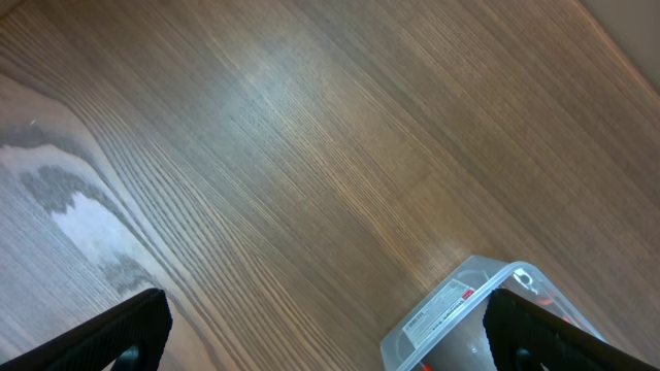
[request] To aim at the container seen at [438, 335], where should the TCP go, across and up or down? Reply in plain English.
[reply] 3.8 in right and 7.1 in down, roughly.
[request] Quick one: depth of the container seen at [438, 335]? Reply in plain English.
[reply] 11.8 in or so.
